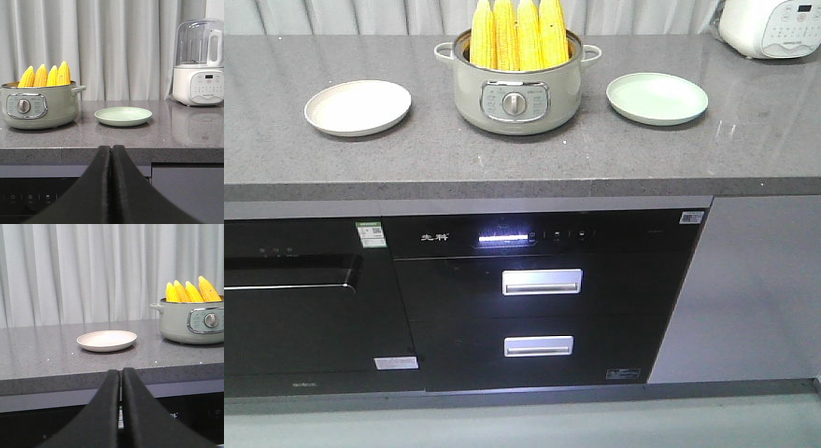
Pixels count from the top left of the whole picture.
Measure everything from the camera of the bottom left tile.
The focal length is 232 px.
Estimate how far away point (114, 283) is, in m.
1.133
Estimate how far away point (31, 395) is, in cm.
55.4
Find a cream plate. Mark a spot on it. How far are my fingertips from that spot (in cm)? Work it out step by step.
Where the fingertips would meet: pixel (120, 383), depth: about 12.0 cm
Cream plate: pixel (107, 339), depth: about 78.7 cm
Forward = object depth - fingertip depth = 78.7 - 12.0 = 66.7 cm
Right of the fingertips: about -4.3 cm
Down from the fingertips: about 1.7 cm
Total distance = sqrt(forward^2 + right^2 + down^2) = sqrt(66.7^2 + (-4.3)^2 + 1.7^2) = 66.9 cm
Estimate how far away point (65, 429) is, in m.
0.068
